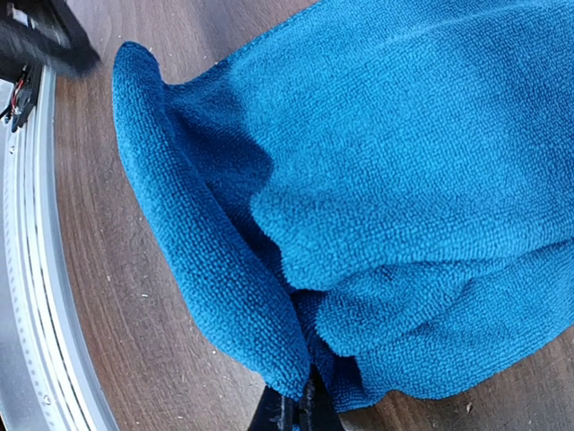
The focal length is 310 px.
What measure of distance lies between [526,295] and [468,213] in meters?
0.03

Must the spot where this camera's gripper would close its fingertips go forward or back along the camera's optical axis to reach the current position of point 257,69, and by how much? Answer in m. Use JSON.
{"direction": "forward", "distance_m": 0.018}

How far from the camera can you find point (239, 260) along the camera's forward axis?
0.256ft

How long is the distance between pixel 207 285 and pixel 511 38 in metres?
0.11

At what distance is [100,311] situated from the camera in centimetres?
15.2

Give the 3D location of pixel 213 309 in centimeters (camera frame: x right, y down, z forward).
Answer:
(-2.0, 2.4, 7.3)

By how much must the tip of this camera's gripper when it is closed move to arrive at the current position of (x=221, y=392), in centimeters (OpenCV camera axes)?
(-3.2, 2.2, 2.1)

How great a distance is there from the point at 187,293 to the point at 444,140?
81 millimetres

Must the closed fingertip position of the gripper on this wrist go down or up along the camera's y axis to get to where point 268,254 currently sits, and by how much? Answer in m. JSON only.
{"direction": "up", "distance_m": 0.042}

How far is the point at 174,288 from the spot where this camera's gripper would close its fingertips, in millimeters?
68

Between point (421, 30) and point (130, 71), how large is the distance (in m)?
0.10

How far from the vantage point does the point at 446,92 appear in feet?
0.24

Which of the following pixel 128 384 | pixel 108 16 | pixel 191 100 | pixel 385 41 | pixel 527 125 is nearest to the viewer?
pixel 527 125

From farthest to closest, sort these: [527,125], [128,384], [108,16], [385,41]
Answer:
[108,16] → [128,384] → [385,41] → [527,125]

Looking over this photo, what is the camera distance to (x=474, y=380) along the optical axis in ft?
0.22

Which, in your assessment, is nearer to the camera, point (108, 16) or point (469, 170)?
point (469, 170)

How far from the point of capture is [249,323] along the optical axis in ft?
0.24

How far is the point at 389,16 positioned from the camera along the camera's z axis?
0.289ft

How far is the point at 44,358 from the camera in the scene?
19.0cm

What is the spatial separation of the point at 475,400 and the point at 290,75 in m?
0.13

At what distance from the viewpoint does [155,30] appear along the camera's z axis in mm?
154

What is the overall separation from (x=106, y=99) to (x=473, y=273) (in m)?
0.22

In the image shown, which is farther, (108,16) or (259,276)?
(108,16)

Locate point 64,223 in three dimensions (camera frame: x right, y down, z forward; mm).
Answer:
(-165, 7, 178)

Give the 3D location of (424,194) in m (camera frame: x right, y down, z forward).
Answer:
(0.035, -0.005, 0.075)

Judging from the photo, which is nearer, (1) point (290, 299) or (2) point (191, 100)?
(1) point (290, 299)

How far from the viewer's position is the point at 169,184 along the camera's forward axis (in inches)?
3.19
